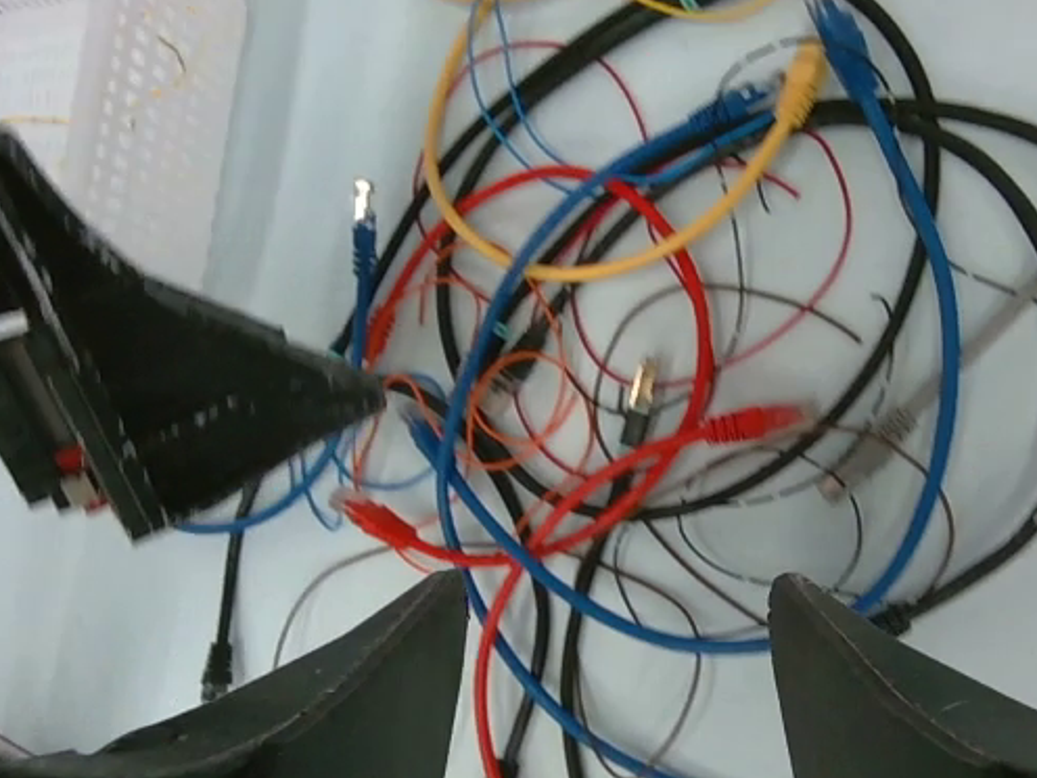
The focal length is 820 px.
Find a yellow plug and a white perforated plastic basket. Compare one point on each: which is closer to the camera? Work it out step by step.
Yellow plug: at (810, 67), depth: about 30.8 cm
White perforated plastic basket: at (113, 82), depth: about 35.9 cm
Depths: 30.8 < 35.9
Closer: yellow plug
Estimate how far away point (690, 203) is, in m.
0.348
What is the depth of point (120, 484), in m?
0.212
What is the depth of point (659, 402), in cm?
34.6
